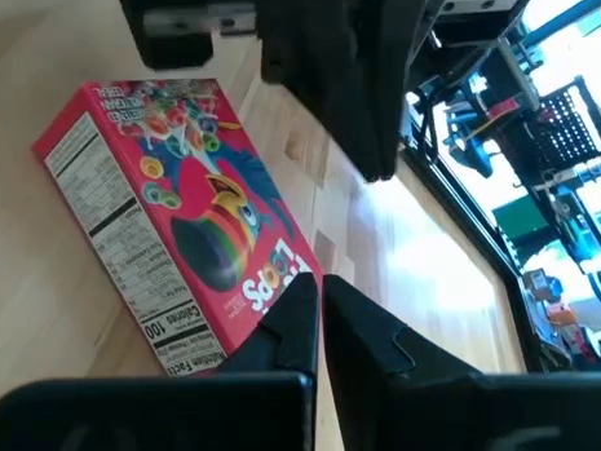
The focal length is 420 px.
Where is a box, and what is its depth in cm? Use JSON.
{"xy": [144, 149], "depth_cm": 14.8}
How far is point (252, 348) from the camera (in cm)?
6.7
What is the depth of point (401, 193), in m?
0.453
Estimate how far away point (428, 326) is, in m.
0.363
